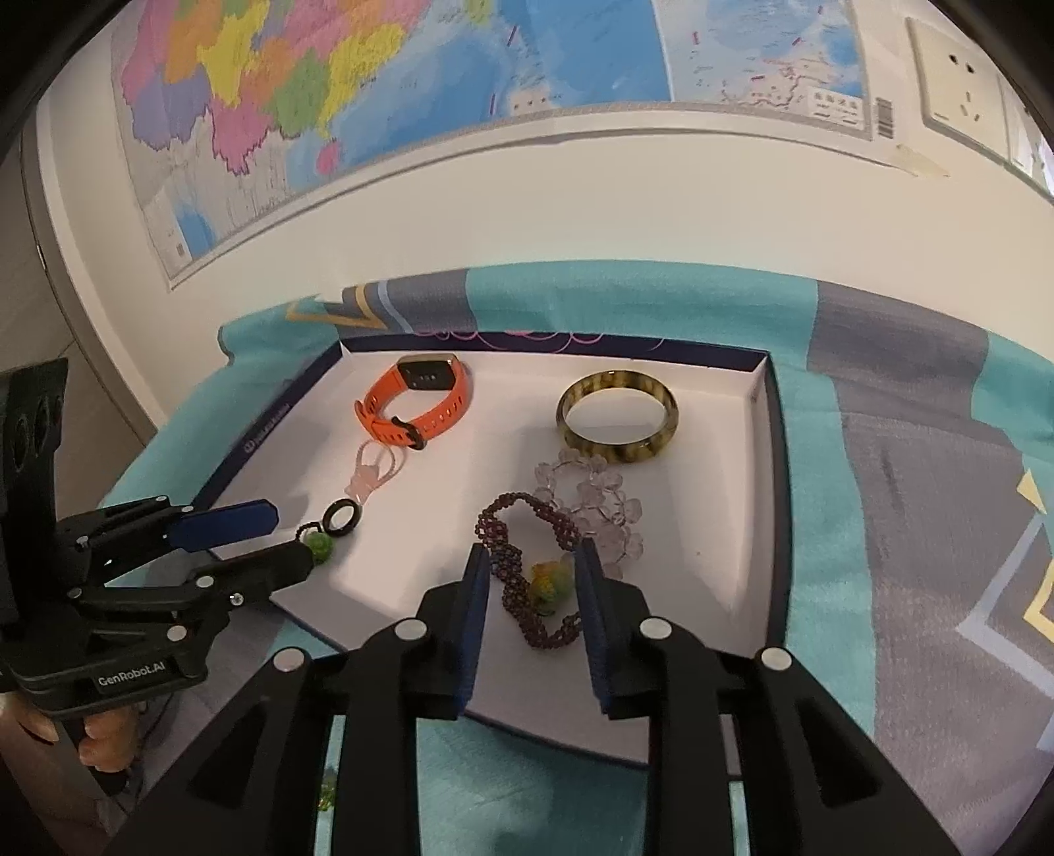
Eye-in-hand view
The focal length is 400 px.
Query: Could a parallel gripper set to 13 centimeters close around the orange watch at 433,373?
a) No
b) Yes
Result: b) Yes
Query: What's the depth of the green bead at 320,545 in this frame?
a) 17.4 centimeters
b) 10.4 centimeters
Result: a) 17.4 centimeters
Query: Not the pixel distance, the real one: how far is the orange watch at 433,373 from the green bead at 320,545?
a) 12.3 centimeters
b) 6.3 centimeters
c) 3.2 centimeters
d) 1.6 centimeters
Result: a) 12.3 centimeters
